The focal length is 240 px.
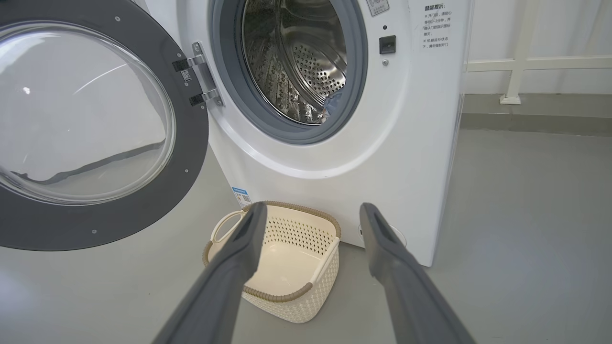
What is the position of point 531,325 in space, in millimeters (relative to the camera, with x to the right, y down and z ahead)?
(378, 258, 368)

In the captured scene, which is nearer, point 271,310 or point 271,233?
point 271,310

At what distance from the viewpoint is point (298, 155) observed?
20.09 inches

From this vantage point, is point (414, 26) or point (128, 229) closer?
point (414, 26)

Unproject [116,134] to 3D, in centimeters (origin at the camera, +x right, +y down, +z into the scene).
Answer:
(-32.9, -6.2, 40.7)

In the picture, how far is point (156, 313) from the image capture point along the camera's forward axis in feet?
1.783

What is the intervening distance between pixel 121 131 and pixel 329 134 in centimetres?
37.0

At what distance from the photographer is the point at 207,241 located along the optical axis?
718 mm

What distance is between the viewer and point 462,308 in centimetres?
41.6

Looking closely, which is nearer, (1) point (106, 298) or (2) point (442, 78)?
(2) point (442, 78)

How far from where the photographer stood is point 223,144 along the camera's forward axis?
1.969 feet

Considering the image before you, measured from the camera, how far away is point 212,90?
511 mm

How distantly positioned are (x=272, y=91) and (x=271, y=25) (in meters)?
0.176

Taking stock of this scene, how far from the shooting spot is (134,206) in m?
0.451

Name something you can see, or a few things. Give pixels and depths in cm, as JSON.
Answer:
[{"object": "drum", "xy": [315, 71], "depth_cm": 69.9}]

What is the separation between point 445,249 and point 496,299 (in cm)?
12.8

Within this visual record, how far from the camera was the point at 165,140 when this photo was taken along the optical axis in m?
0.465
